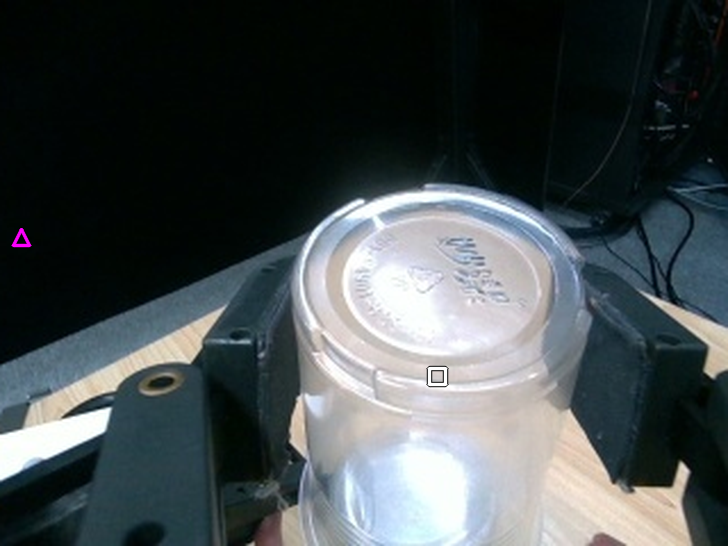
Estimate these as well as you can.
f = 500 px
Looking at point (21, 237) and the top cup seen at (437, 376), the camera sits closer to the top cup seen at (437, 376).
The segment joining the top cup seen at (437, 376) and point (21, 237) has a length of 128.5 cm.
